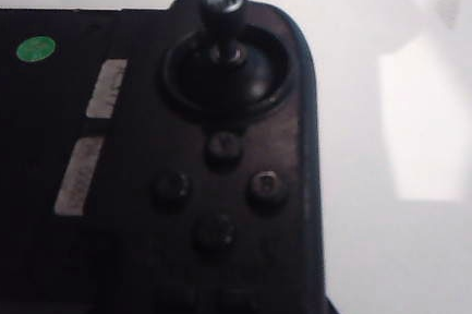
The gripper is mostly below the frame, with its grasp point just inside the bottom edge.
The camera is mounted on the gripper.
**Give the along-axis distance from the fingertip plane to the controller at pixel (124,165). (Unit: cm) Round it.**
1

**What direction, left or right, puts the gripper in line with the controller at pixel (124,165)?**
left

